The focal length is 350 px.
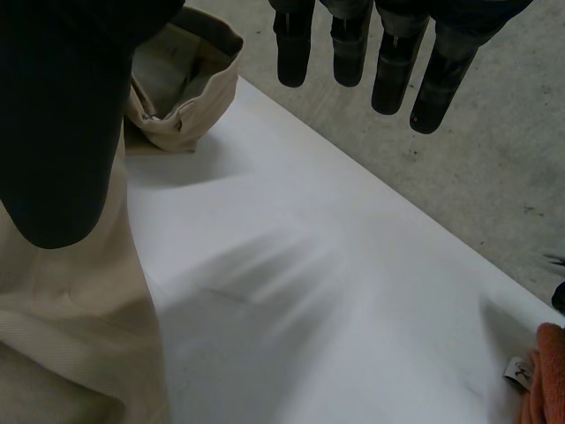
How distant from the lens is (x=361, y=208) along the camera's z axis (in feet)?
1.58

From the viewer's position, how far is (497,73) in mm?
548

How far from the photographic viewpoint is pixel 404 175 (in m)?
0.65

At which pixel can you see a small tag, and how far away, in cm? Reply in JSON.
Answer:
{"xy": [516, 371], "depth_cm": 31.8}

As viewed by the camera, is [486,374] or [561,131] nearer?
[486,374]

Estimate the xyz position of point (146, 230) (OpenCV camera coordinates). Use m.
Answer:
(-0.093, 0.015, 0.242)

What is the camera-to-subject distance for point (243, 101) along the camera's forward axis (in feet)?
2.04

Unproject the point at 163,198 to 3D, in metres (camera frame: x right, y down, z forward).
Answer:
(-0.093, -0.009, 0.279)

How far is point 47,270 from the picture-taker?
0.17 metres

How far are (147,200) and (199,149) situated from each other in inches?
4.95

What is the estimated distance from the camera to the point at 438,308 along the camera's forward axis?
0.36m

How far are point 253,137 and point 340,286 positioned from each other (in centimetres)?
27.1

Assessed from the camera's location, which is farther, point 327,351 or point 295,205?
point 295,205

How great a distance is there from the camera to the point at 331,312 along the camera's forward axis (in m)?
0.27

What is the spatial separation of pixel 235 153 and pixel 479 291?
0.37m

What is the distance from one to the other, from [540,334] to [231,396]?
35.3cm

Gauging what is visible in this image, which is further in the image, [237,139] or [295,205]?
[237,139]

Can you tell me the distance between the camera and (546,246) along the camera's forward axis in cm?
55.8
